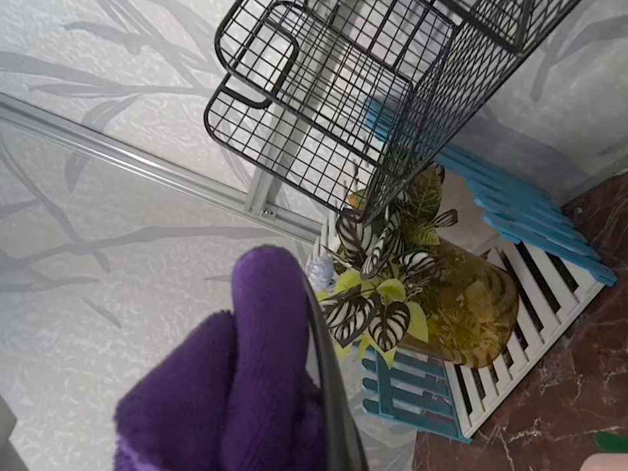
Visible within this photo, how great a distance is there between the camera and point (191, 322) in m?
0.782

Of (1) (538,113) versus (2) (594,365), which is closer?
(2) (594,365)

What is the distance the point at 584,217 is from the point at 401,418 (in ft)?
1.104

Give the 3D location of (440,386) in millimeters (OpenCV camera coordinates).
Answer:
(195, 218, 651)

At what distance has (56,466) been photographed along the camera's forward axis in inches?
26.11

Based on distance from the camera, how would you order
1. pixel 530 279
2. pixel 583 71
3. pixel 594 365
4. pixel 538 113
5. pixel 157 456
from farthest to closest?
pixel 530 279, pixel 538 113, pixel 583 71, pixel 594 365, pixel 157 456

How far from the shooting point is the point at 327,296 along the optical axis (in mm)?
486

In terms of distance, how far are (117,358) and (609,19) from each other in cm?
76.8

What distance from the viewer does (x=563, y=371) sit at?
1.550 feet

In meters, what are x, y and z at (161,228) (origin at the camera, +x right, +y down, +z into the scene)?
(-0.263, -0.007, 0.823)

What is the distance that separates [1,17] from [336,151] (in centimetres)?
46.1

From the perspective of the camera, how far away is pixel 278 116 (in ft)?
2.073

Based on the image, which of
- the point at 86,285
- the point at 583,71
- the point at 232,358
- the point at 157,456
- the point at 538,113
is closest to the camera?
the point at 157,456

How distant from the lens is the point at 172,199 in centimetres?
84.6

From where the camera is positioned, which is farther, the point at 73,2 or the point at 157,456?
the point at 73,2

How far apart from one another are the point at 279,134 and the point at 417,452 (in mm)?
528

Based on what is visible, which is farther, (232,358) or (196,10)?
(196,10)

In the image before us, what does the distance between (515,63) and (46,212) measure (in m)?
0.776

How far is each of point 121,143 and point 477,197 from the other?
0.622 m

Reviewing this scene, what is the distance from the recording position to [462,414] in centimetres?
59.8

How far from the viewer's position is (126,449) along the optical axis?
8.0 cm

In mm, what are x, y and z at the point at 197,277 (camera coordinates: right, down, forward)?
(-200, 74, 810)

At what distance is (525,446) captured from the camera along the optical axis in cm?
48.7
